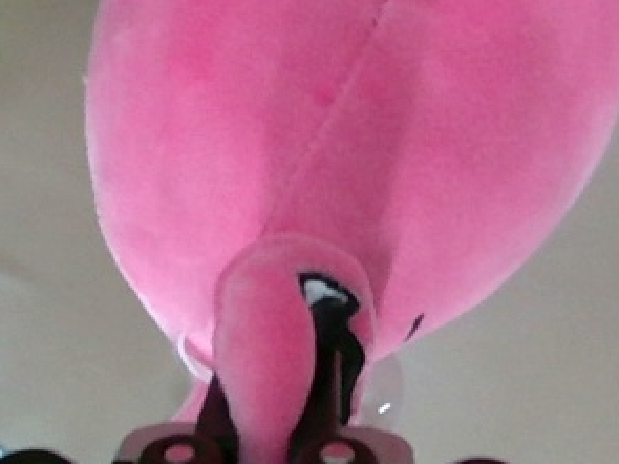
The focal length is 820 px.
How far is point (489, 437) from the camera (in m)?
0.893
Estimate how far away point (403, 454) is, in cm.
13.0
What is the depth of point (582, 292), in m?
0.697
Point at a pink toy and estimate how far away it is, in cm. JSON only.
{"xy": [368, 19], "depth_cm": 16.7}
